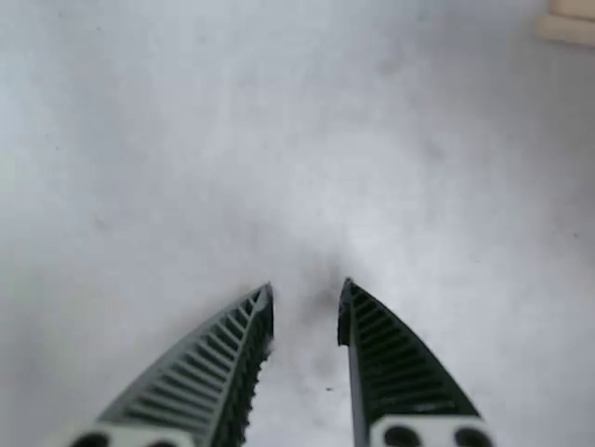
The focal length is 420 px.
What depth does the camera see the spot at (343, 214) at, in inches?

Approx. 5.3 in

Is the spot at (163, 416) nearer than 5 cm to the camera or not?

No

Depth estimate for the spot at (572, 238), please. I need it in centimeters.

Approx. 12.4 cm

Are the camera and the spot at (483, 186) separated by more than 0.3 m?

No

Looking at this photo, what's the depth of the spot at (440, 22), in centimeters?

Approx. 12.3 cm

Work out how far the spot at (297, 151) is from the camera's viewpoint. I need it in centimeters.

Approx. 13.4 cm

